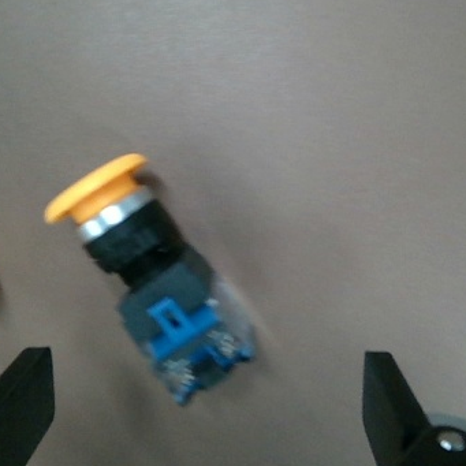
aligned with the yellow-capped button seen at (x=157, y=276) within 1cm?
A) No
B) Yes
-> A)
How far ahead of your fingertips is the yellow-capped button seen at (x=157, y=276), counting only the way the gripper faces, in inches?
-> 0.2in.
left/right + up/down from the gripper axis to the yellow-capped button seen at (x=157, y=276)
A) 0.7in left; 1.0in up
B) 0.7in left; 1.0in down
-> A)
